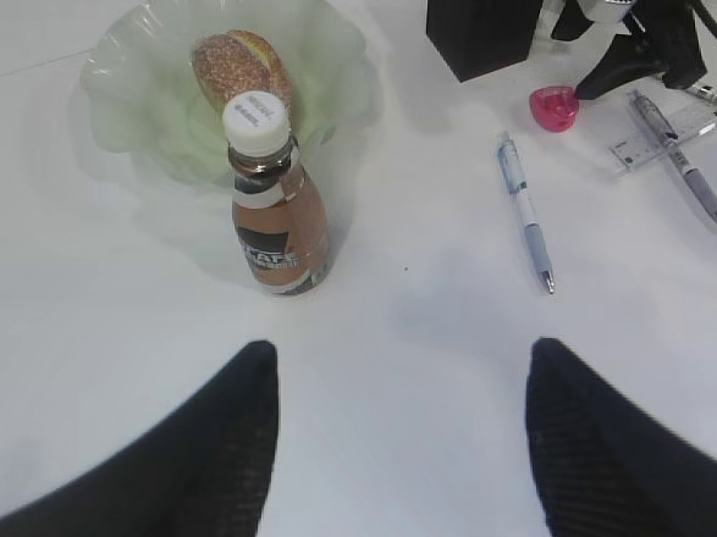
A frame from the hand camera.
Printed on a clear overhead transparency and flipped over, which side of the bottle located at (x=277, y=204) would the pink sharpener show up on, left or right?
left
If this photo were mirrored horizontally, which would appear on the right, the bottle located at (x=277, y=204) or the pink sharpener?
the bottle
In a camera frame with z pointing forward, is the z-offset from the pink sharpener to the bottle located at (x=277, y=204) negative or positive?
negative
